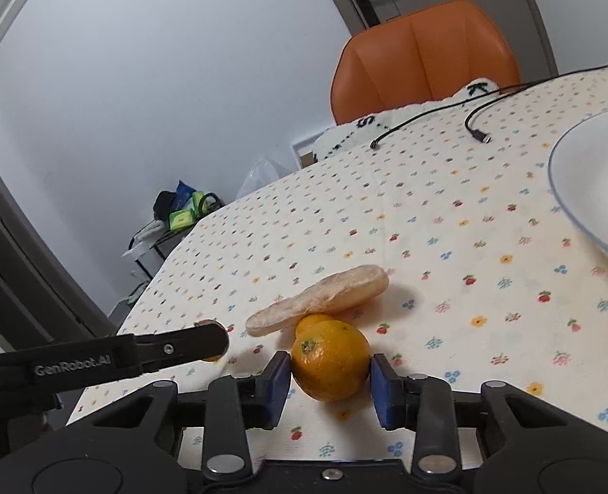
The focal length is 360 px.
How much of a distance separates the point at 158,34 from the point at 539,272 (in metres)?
1.94

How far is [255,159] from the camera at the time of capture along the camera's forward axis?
181.5cm

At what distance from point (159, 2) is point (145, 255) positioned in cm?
144.7

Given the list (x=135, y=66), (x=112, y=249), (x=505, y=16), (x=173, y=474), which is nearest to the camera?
(x=173, y=474)

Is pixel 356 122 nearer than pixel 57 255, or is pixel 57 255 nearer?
pixel 356 122

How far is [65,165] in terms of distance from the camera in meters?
1.99

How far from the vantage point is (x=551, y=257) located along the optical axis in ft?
0.54

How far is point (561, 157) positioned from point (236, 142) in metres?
1.75

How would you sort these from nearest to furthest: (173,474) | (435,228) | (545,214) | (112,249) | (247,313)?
(173,474)
(545,214)
(435,228)
(247,313)
(112,249)

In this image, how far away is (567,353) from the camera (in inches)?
4.70

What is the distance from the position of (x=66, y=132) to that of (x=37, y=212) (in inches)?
32.17

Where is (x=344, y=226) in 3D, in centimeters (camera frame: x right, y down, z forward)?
(3.5, -1.8, 31.4)

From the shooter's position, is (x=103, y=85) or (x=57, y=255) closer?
(x=103, y=85)

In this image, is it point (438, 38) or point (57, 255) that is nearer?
point (438, 38)

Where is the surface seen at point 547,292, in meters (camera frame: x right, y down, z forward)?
(0.121, 0.021, 0.150)

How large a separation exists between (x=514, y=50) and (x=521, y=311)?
5.552 feet

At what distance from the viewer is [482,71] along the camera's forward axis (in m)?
0.65

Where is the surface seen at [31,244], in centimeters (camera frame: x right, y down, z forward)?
(-203.2, -6.2, 212.8)

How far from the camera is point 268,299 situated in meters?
0.28

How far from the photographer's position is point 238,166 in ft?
6.07

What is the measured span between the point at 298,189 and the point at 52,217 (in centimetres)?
261.8

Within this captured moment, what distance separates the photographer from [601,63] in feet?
2.78

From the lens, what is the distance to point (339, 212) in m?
0.34
